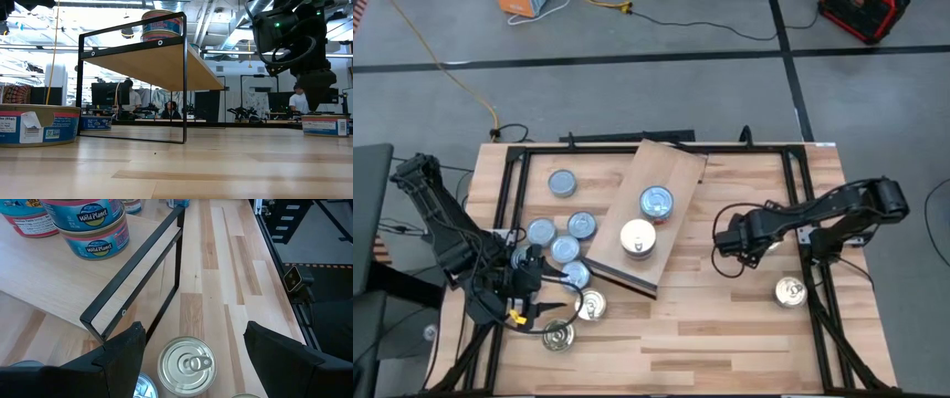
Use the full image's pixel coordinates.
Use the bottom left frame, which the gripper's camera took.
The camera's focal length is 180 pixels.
Operator: How far are the fingers' ends from the pull-tab can seen at x=186, y=366?
Robot: 0.169m
